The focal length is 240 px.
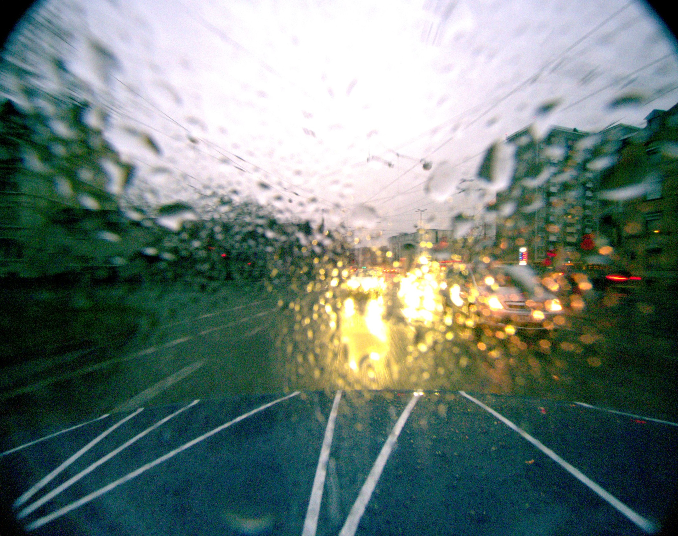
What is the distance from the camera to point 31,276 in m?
25.5

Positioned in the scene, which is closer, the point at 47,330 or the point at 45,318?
the point at 47,330

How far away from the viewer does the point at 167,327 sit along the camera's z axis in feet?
22.6

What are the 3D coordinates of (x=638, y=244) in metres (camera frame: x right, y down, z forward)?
(31.07, -2.77, 24.80)

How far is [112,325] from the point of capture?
254 inches

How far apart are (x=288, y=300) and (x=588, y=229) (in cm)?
9779

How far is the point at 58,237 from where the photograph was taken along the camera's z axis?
1023 inches

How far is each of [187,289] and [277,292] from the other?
6.94m

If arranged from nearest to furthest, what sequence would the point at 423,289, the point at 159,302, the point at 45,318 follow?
the point at 45,318, the point at 159,302, the point at 423,289

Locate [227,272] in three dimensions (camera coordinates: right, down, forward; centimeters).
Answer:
(-1610, 27, 3407)

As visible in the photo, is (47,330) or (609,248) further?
(609,248)

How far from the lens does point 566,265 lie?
4223 cm

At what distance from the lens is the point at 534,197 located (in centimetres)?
6723

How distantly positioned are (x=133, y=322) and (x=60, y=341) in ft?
6.31

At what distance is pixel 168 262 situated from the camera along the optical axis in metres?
27.9

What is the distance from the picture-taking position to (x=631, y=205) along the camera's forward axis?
25.3m

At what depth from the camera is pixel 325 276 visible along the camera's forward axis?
116 ft

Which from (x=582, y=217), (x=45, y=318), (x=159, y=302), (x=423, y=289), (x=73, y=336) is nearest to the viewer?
(x=73, y=336)

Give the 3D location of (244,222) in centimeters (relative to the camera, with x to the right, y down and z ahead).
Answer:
(-1154, -578, 2860)

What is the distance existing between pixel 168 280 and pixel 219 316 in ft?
77.0

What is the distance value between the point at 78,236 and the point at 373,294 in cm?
3438

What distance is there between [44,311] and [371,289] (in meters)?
12.8

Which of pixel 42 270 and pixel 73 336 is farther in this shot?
pixel 42 270
